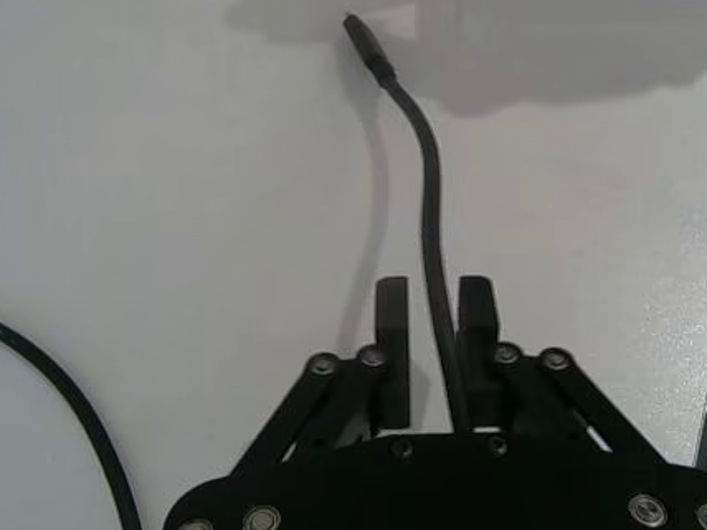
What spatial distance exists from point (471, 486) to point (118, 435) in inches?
5.40

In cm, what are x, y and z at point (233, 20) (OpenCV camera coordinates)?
(-4.6, -9.5, 25.8)

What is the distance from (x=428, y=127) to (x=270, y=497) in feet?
0.50

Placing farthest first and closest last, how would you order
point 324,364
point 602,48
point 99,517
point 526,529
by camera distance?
point 602,48, point 99,517, point 324,364, point 526,529

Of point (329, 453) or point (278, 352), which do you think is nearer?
point (329, 453)

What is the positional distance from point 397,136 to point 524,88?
4.8cm

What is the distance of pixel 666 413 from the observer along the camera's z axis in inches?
7.09

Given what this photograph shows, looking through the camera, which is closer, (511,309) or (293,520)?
(293,520)

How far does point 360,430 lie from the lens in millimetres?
142

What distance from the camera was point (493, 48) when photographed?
234 millimetres

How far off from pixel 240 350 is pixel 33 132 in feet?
0.40

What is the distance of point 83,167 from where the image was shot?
0.804 ft

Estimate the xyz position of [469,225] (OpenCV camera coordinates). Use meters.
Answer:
(0.038, -0.013, 0.211)

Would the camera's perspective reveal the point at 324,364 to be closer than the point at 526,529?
No

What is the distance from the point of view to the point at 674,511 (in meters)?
0.10

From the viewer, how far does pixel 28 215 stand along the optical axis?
0.792 feet

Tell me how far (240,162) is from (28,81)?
0.322ft

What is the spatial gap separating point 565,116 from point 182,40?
0.490ft

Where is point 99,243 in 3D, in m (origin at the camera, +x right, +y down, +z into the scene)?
(-0.086, -0.007, 0.232)

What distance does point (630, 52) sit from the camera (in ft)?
0.73

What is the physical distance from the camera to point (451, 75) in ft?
0.76

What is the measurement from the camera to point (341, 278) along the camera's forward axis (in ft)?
0.70

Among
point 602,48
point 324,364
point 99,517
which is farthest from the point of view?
point 602,48
